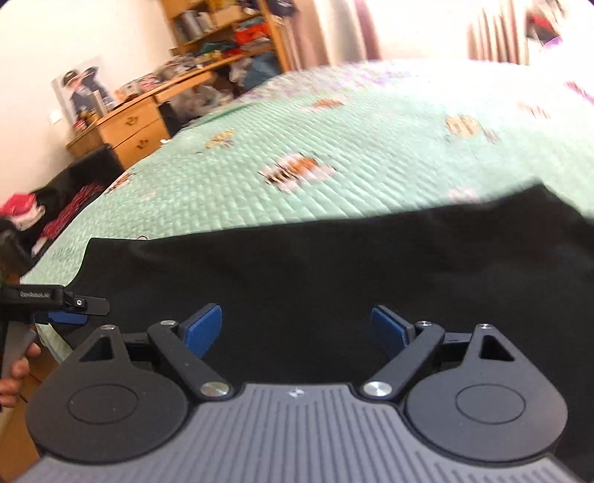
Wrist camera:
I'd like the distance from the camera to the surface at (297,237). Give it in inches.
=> 11.1 in.
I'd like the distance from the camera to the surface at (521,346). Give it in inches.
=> 5.8 in.
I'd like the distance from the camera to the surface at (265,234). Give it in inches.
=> 11.7 in.
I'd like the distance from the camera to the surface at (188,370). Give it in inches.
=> 2.5 in.
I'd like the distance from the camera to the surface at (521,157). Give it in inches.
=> 12.6 in.
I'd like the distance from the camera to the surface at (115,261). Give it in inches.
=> 14.1 in.
